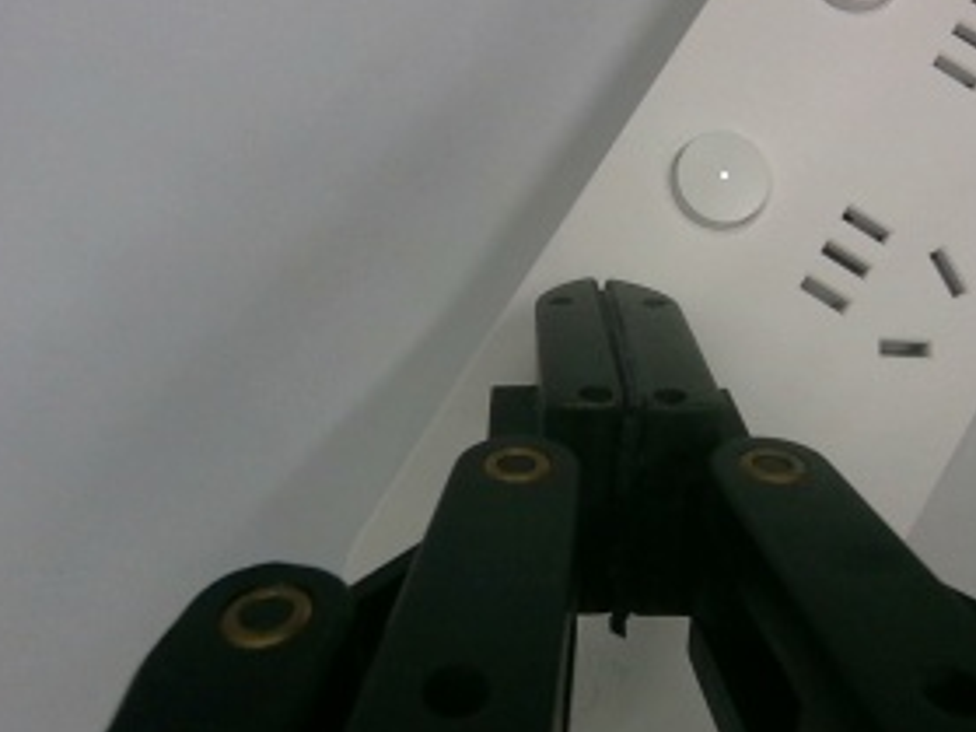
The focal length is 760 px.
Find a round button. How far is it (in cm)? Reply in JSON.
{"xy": [722, 173], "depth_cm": 11.3}
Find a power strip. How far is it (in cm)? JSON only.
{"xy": [851, 176], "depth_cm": 11.6}
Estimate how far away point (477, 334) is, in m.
0.14
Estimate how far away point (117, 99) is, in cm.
14.5
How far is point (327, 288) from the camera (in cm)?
14.2
